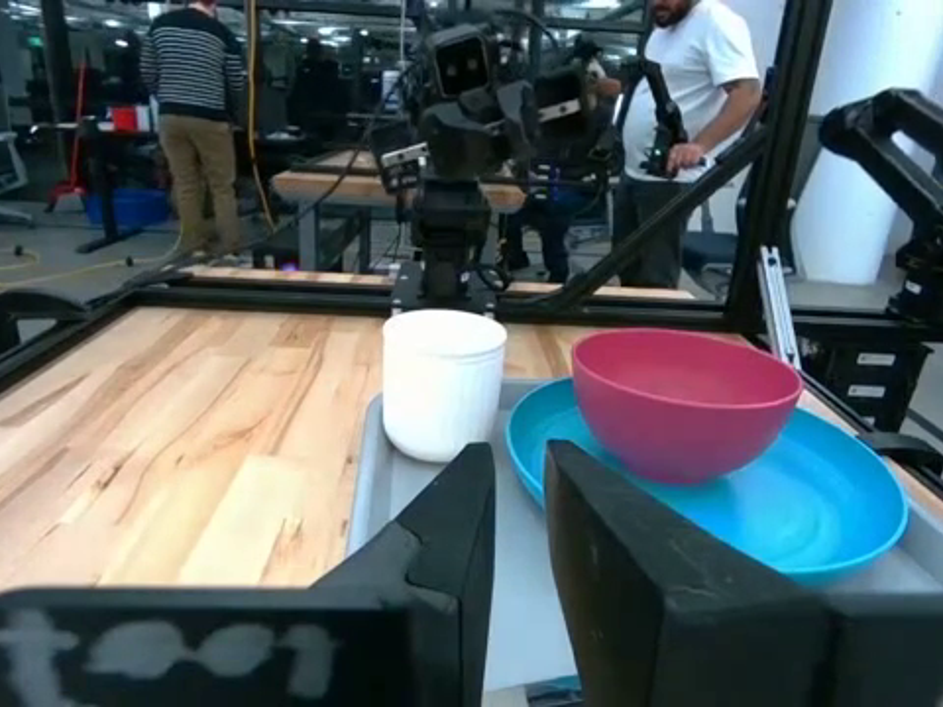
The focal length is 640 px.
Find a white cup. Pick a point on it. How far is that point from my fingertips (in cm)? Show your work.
Where the fingertips would meet: pixel (527, 470), depth ≈ 11.0 cm
White cup: pixel (421, 399), depth ≈ 43.2 cm
Forward = object depth - fingertip depth = 43.2 - 11.0 = 32.2 cm
Right of the fingertips ≈ -4.2 cm
Down from the fingertips ≈ 0.8 cm
Straight-line distance = √(forward² + right² + down²) = √(32.2² + (-4.2)² + 0.8²) = 32.5 cm
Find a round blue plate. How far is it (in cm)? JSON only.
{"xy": [810, 509], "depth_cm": 41.1}
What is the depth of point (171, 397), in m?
0.540
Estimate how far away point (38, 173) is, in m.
4.321
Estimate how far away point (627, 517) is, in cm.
7.6
